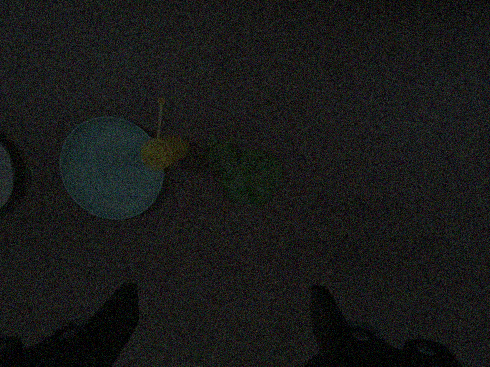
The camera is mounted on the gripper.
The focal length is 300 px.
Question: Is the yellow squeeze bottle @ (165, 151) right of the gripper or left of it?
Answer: left

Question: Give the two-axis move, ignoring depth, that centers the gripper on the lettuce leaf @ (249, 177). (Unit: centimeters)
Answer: 2.1 cm to the right / 2.5 cm up

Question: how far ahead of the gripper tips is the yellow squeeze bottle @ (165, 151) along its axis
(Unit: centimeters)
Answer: 27.9 cm

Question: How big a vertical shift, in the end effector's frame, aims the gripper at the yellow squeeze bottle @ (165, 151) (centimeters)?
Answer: 7.7 cm up

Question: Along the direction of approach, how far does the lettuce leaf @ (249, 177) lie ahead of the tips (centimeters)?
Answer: 41.9 cm

